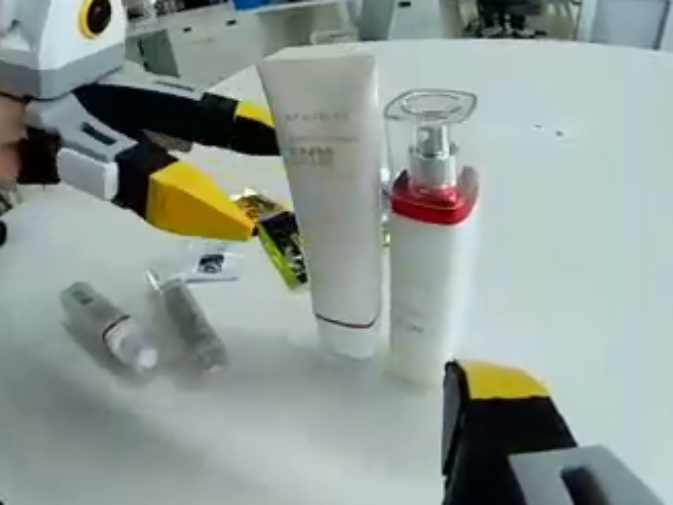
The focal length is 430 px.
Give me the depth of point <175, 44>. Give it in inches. 107.1in
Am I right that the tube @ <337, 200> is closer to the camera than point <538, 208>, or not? Yes
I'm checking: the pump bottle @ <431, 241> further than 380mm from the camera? No
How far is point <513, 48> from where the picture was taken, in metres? 0.862m
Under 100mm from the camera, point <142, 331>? No
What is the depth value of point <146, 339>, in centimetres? 28.4cm
